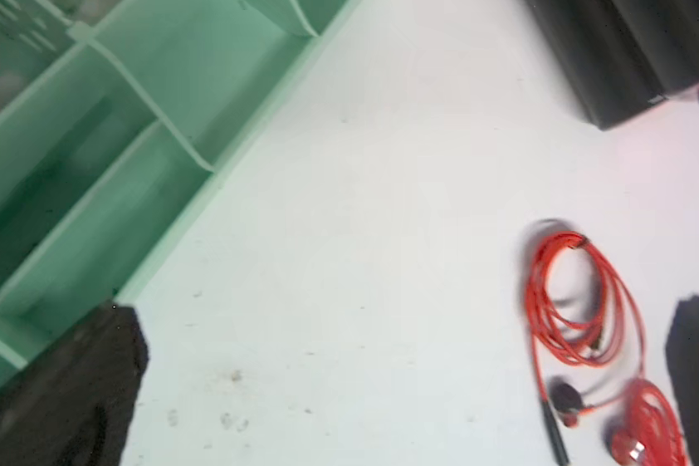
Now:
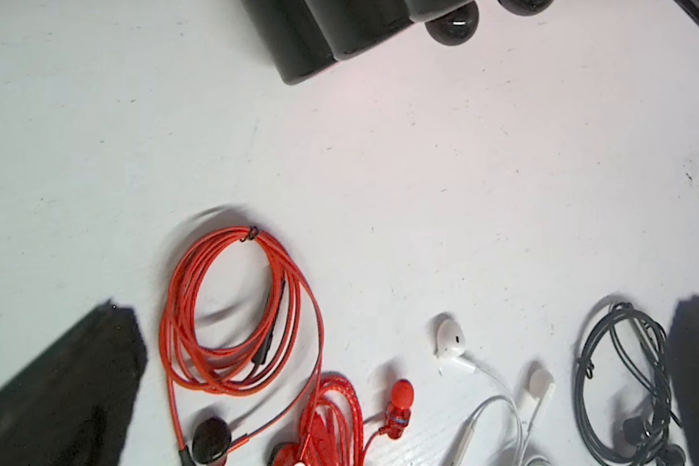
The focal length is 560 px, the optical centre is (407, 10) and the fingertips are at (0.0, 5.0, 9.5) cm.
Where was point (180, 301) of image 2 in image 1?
[537, 282]
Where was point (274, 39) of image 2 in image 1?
[591, 93]
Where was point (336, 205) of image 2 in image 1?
[639, 238]
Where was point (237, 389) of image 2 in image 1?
[584, 362]
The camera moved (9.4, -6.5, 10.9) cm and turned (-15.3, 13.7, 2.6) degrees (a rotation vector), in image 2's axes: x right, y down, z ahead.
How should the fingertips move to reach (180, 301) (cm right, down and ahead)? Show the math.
In image 1: (537, 282)
Lens distortion: small
With the camera's turn undone = (537, 282) rotated by (15.3, -13.7, -2.6) degrees = (403, 107)
Shift in x = 403 − 180 = 223 px
Pixels from centre = 403 − 407 = -4 px
Depth = (focal length × move right − pixels from centre × move ahead) ÷ shift = (560 × 9.4 − (-4) × 10.9) ÷ 223 = (5264 − (-43.6)) ÷ 223 = 5307.6 ÷ 223 = 23.8 cm
Right of the camera ≈ -9.7 cm
Down from the camera ≈ 11.6 cm
Offset = (right, down, depth) − fingertips = (-9.7, 11.6, 23.8) − (0.0, 5.0, 9.5) = (-9.7, 6.6, 14.3) cm
If I closed now, would that point be between the fingertips? no
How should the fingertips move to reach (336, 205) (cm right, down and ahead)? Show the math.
In image 1: (639, 238)
Lens distortion: small
With the camera's turn undone = (639, 238) rotated by (15.3, -13.7, -2.6) degrees = (489, 62)
Shift in x = 489 − 336 = 153 px
Pixels from centre = 489 − 407 = 82 px
Depth = (focal length × move right − pixels from centre × move ahead) ÷ shift = (560 × 9.4 − 82 × 10.9) ÷ 153 = (5264 − 893.8) ÷ 153 = 4370.2 ÷ 153 = 28.6 cm
Right of the camera ≈ -3.6 cm
Down from the camera ≈ 9.4 cm
Offset = (right, down, depth) − fingertips = (-3.6, 9.4, 28.6) − (0.0, 5.0, 9.5) = (-3.6, 4.4, 19.1) cm
If I closed now, would that point be between the fingertips? no
